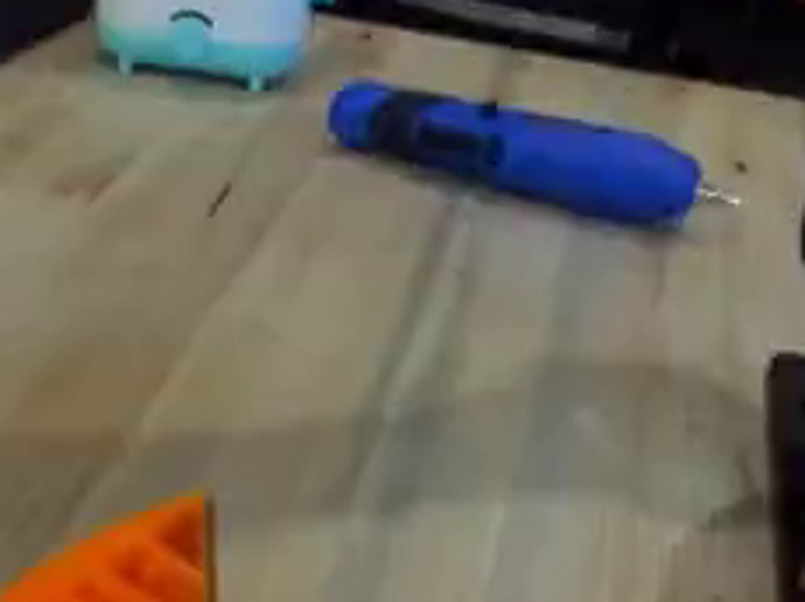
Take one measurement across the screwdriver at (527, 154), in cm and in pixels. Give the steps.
True size ≈ 23.7 cm
Edge pixels: (329, 111), (736, 201)
Apparent size = √((736 - 329)² + (201 - 111)²) = 417 px
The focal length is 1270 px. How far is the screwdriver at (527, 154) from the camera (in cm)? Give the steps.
Depth = focal length · true size / apparent size = 1270 · 23.7 / 417 = 72.2 cm
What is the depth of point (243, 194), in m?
0.679
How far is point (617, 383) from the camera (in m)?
0.554
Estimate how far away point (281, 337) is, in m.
0.561
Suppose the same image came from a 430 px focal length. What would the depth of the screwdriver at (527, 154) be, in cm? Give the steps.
Depth = focal length · true size / apparent size = 430 · 23.7 / 417 = 24.4 cm
